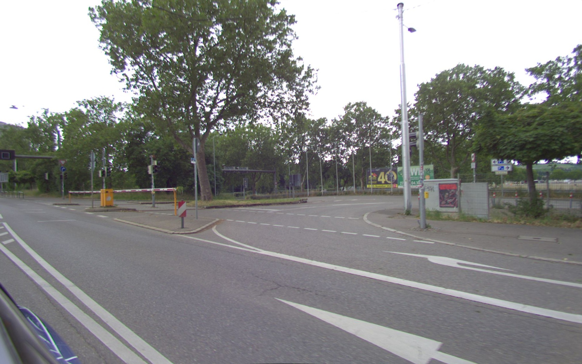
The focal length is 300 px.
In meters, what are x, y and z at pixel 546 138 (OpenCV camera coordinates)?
(7.21, -1.15, 8.40)

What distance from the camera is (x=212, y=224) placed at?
438 inches

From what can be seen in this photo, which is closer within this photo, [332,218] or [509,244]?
[509,244]

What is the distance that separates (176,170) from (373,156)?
90.9 feet

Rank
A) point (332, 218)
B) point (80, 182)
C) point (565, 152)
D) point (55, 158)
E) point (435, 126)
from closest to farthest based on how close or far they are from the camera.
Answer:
point (565, 152), point (332, 218), point (435, 126), point (80, 182), point (55, 158)

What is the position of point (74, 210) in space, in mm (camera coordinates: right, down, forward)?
(-14512, 1935, 20716)

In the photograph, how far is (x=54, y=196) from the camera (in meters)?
42.5

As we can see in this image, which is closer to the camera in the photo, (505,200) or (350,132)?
(505,200)

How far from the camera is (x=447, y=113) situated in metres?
30.5

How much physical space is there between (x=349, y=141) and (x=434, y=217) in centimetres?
3578

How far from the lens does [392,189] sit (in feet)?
138

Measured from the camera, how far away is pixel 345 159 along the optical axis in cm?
4818

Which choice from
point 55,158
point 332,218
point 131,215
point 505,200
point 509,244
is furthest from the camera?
point 55,158

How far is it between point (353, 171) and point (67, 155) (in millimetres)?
38636

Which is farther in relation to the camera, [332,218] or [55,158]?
[55,158]

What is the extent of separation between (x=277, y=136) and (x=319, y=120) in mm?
8482

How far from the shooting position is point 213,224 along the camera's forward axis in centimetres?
1107

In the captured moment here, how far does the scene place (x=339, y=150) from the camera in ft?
161

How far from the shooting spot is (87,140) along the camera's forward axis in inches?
1443

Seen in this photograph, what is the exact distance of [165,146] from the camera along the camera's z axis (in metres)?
35.4

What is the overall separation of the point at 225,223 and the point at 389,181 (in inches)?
1387

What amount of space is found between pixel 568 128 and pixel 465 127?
2632 centimetres

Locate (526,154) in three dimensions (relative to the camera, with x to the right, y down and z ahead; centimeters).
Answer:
(689, -73, 868)
